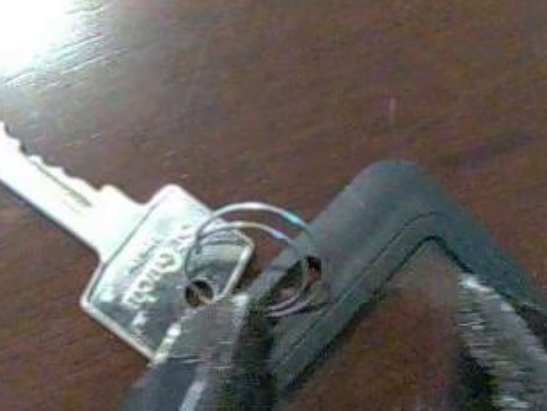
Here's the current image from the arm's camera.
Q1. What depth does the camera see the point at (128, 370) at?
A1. about 113 millimetres

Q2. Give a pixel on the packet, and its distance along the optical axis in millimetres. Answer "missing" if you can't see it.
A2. missing

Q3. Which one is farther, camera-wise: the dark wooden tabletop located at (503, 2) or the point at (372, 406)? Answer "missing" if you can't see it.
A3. the dark wooden tabletop located at (503, 2)

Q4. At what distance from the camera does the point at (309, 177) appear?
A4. about 126 millimetres

